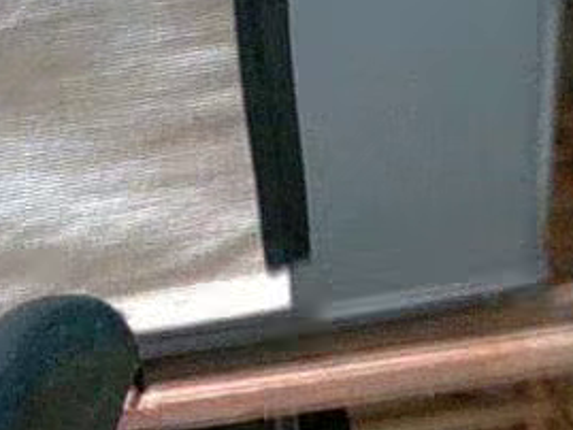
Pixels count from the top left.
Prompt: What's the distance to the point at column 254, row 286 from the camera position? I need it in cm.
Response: The camera is 31.0 centimetres from the point at column 254, row 286.

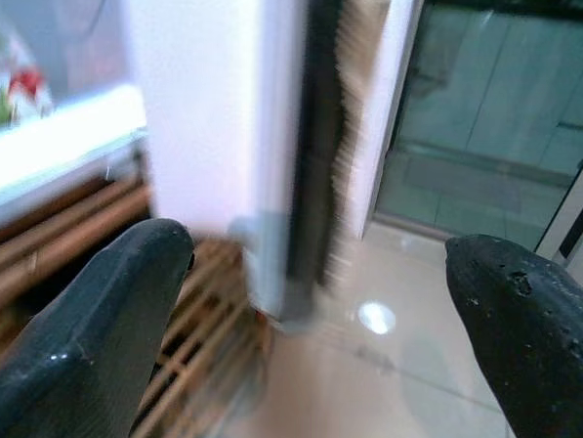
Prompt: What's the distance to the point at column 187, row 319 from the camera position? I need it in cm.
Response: The camera is 65.0 centimetres from the point at column 187, row 319.

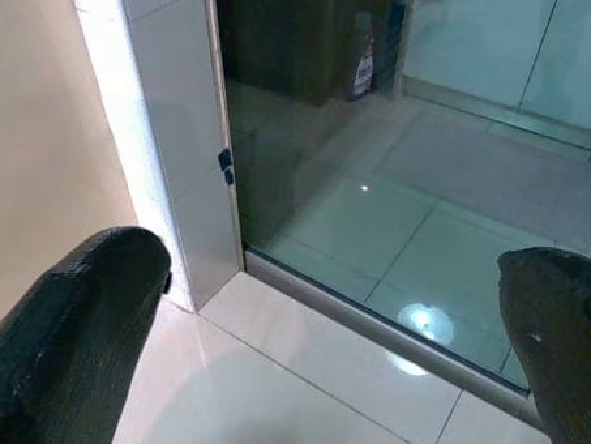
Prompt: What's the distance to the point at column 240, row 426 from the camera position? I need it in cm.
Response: The camera is 85.9 centimetres from the point at column 240, row 426.

